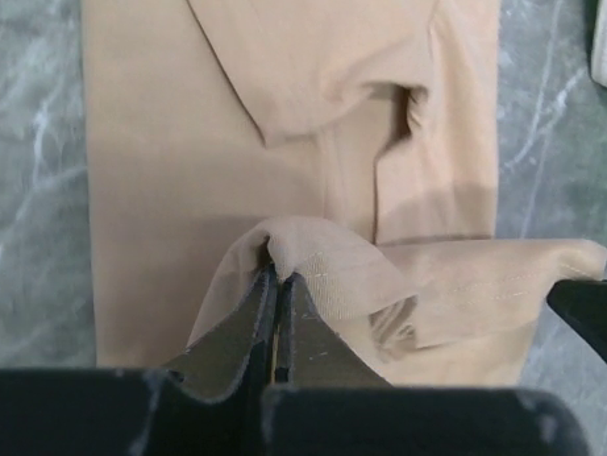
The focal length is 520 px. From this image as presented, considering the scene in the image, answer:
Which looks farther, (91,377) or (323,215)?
(323,215)

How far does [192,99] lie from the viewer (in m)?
0.20

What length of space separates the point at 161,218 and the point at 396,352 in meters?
0.12

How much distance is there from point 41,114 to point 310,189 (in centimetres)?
11.7

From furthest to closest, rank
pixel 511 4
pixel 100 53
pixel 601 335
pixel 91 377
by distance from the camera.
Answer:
pixel 511 4 > pixel 601 335 > pixel 100 53 > pixel 91 377

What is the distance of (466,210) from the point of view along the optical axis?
29.5 centimetres

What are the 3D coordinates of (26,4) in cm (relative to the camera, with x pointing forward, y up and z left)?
(16.7, 7.3, 9.1)

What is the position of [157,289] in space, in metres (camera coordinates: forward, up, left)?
(0.203, -0.024, 0.057)

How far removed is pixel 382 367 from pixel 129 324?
10.8 cm

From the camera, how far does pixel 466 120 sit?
282 millimetres

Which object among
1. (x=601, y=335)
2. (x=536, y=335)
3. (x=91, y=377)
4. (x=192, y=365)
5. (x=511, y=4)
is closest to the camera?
(x=91, y=377)

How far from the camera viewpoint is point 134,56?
18.9 cm

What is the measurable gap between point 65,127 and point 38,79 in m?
0.02

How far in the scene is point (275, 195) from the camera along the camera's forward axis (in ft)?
0.76

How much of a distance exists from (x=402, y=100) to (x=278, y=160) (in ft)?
0.26

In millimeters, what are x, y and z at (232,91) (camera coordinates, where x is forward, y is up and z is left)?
(214, 57, 30)

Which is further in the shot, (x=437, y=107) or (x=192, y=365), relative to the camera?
(x=437, y=107)

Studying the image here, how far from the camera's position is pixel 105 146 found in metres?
0.19

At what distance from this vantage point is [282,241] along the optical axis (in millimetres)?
150

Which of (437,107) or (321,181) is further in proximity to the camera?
(437,107)

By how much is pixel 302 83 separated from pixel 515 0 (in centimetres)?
19.0

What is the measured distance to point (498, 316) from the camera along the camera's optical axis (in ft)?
0.75

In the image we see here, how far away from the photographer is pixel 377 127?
262mm
